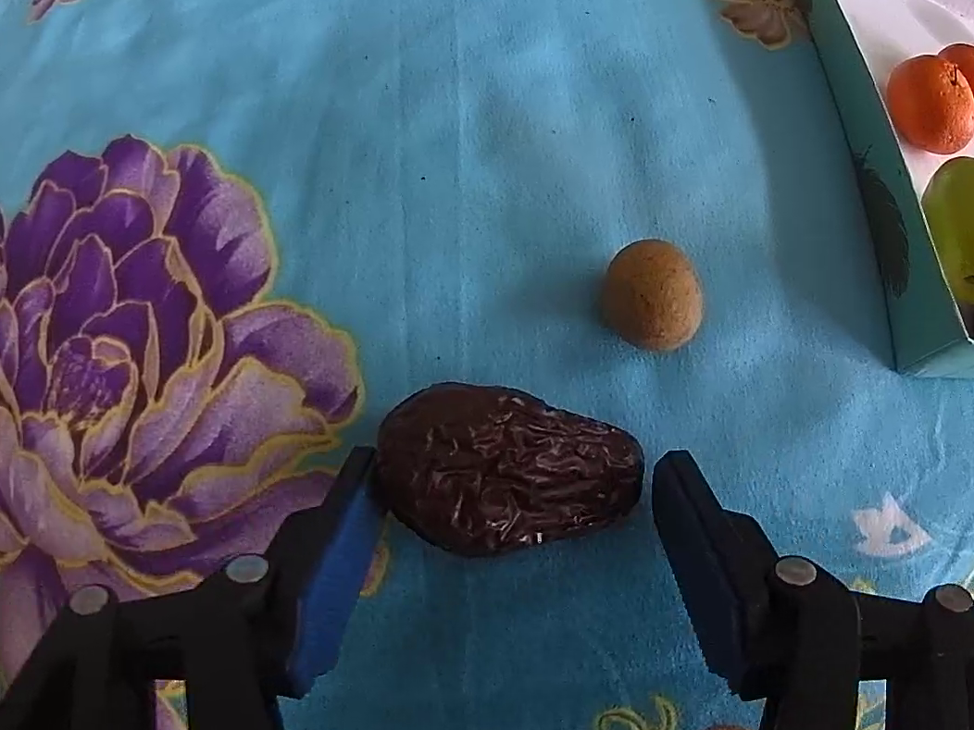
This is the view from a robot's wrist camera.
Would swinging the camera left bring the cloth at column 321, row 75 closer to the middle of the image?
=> yes
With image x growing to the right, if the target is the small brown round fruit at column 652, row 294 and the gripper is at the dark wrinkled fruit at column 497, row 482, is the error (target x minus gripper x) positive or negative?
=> positive
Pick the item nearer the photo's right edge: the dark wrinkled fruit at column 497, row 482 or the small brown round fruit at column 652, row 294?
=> the small brown round fruit
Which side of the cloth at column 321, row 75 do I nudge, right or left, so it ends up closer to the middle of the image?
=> left
